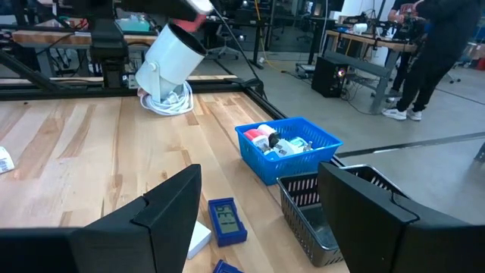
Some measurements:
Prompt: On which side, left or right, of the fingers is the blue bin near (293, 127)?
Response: Should be right.

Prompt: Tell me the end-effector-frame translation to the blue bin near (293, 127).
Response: Go 91 millimetres to the right, 99 millimetres down and 366 millimetres forward.

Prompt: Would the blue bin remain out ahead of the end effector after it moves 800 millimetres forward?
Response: no

